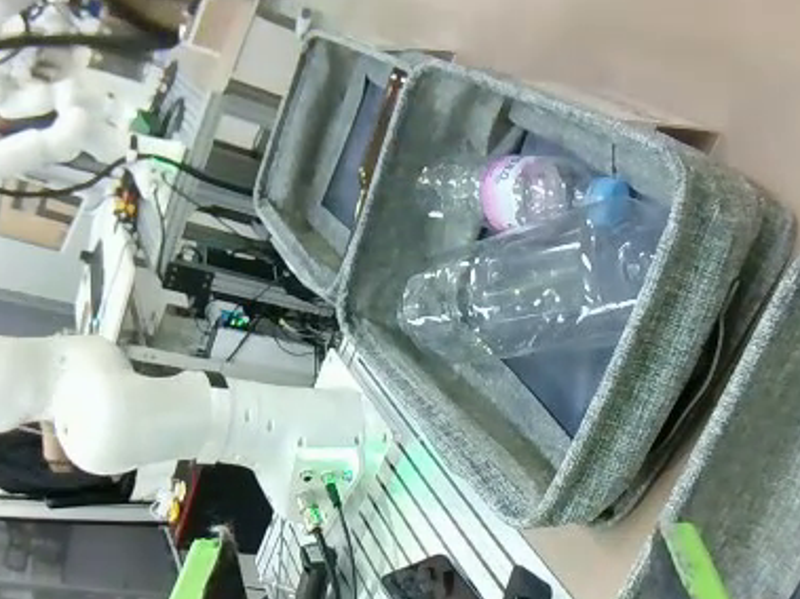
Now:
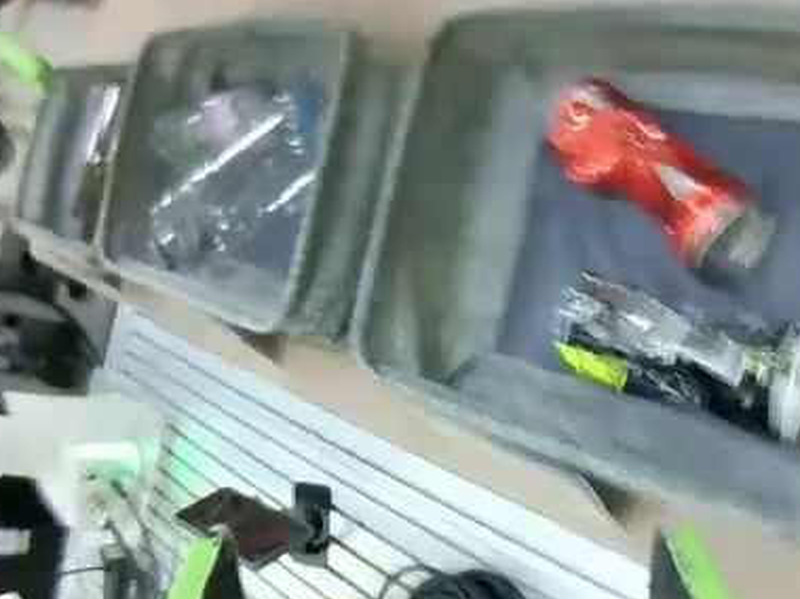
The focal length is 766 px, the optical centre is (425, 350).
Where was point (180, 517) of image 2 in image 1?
[387, 584]
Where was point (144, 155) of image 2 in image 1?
[404, 201]
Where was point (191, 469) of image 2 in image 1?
[410, 495]
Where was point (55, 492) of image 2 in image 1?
[268, 482]
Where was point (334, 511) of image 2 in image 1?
out of view
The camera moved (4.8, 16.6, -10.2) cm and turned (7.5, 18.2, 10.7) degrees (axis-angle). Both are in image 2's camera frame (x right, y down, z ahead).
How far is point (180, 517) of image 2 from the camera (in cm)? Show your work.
In image 1: (387, 584)
Lens distortion: too large to triangulate
Depth ~ 73.6 cm
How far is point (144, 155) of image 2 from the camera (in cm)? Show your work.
In image 1: (404, 201)
Lens distortion: too large to triangulate
Depth ~ 67.1 cm
